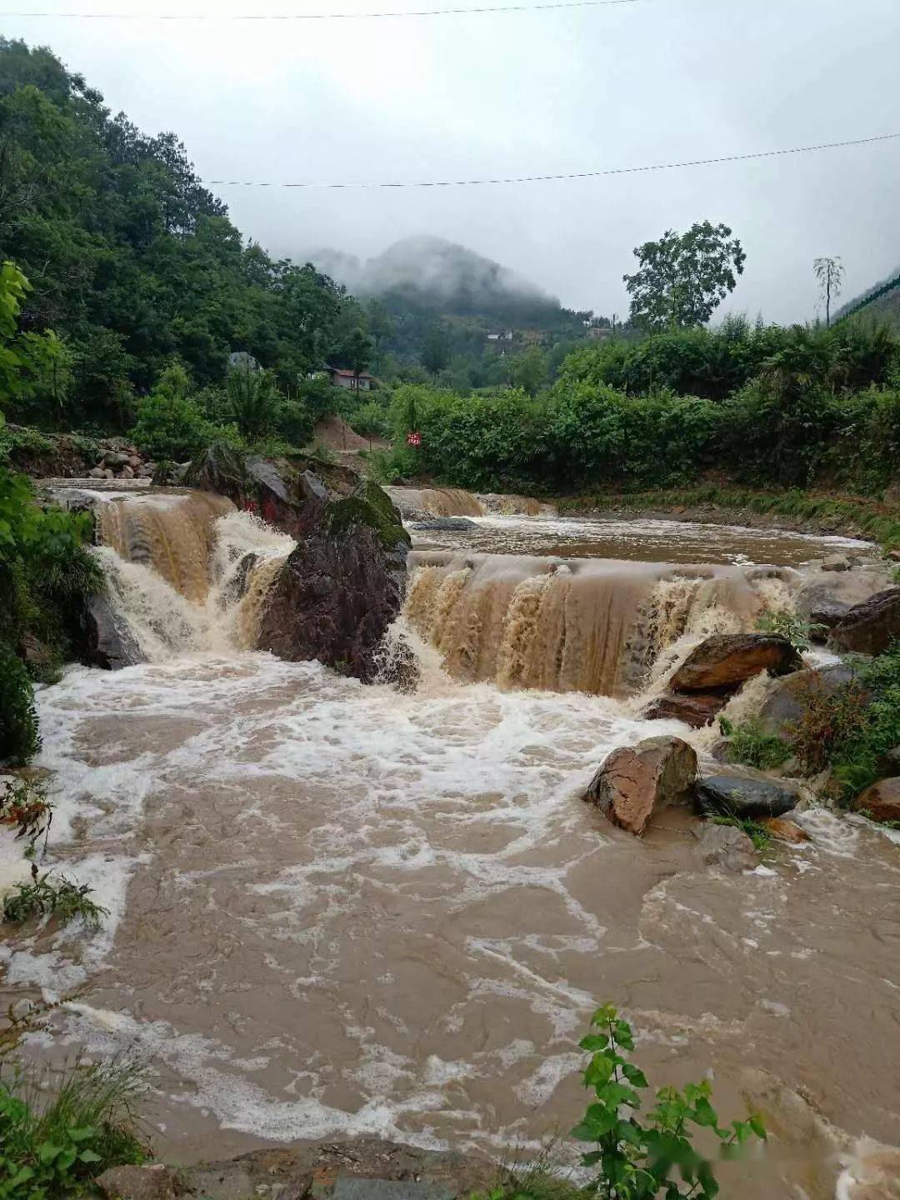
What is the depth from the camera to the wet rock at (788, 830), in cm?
477.0
